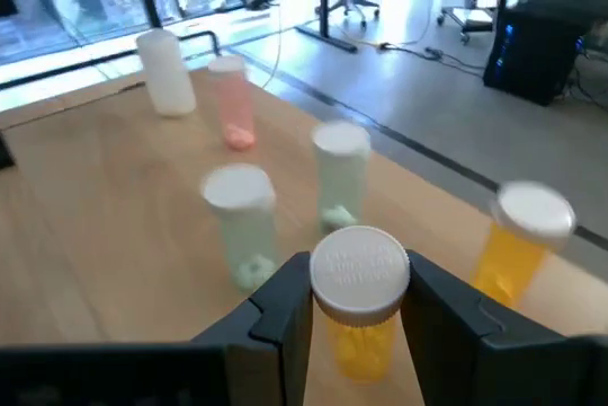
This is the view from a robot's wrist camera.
[INFO] Euclidean the pink bottle @ column 228, row 68–the white bottle @ column 170, row 89: 8.7 cm.
[INFO] range to the white bottle @ column 170, row 89: 28.8 cm.
[INFO] the pink bottle @ column 228, row 68 estimated length: 6.4 cm.
[INFO] the white cap @ column 359, row 259 span across: 2.4 cm.
[INFO] the pink bottle @ column 228, row 68 measured width: 2.2 cm.
[INFO] the white cap @ column 359, row 259 camera distance: 9.2 cm.
